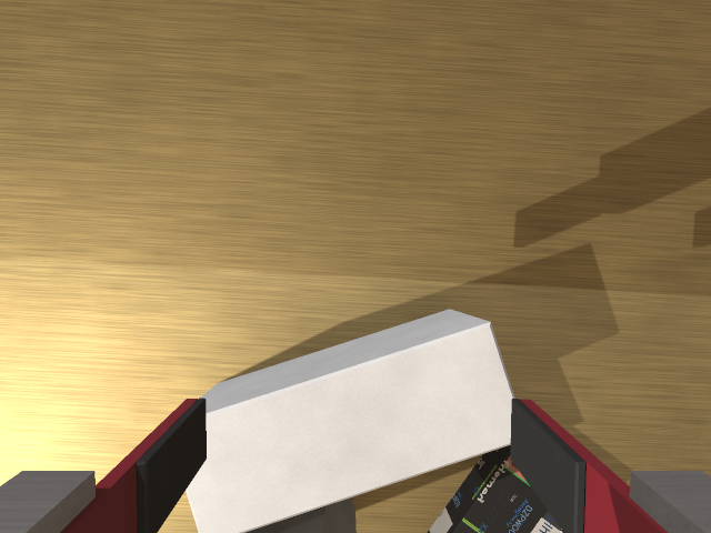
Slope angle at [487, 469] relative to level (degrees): 90
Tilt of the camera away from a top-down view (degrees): 2
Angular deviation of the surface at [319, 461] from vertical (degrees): 90
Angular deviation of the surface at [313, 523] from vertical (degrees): 0
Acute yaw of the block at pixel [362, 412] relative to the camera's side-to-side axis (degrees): 18
